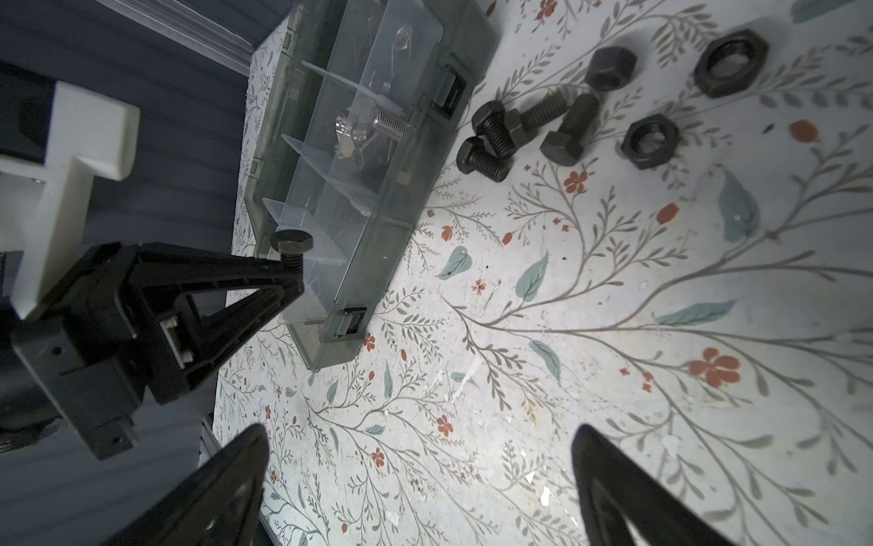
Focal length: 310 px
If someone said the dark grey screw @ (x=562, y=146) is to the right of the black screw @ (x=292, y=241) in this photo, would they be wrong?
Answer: no
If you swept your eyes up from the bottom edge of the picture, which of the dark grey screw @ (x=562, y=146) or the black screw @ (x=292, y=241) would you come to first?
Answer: the black screw
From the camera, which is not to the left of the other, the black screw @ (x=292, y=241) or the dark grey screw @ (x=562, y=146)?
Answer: the dark grey screw
